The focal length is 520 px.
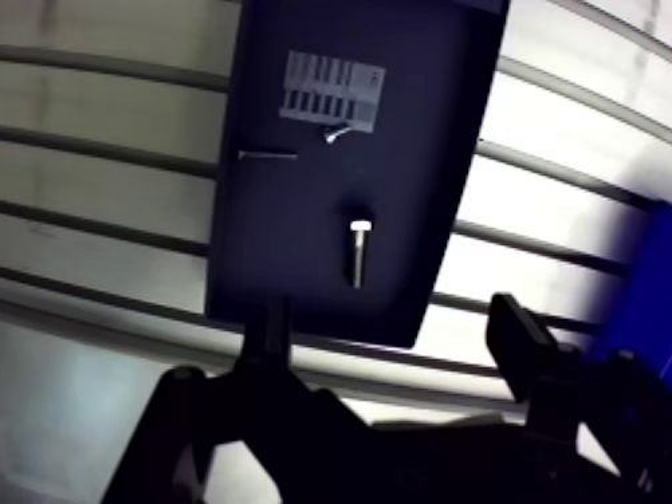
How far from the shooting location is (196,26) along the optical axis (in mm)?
245

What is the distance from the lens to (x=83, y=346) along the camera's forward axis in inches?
12.37

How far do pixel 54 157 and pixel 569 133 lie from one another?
307 millimetres

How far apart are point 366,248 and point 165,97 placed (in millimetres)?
142

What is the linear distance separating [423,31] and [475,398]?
10.20 inches

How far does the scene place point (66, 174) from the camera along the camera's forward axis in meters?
0.275

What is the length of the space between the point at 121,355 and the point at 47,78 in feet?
0.609

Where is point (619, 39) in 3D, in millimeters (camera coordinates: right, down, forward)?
(171, -126, 255)

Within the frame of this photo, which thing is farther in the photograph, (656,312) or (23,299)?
(23,299)

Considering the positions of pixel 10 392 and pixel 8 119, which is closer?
pixel 8 119

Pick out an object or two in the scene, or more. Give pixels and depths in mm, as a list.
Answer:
- tiny screw (337, 133): 264 mm
- thin pin (267, 154): 267 mm
- white label (331, 89): 259 mm
- dark tray (413, 201): 289 mm

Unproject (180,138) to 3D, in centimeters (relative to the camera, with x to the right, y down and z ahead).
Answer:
(-8.5, -6.3, 27.0)

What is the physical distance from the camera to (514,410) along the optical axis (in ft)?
1.193

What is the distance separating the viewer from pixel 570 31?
25.3 cm

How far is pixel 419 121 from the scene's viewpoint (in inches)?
10.59

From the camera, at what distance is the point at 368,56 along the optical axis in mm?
253

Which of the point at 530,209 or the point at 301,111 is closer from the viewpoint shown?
the point at 301,111

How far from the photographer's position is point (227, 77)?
0.860 ft
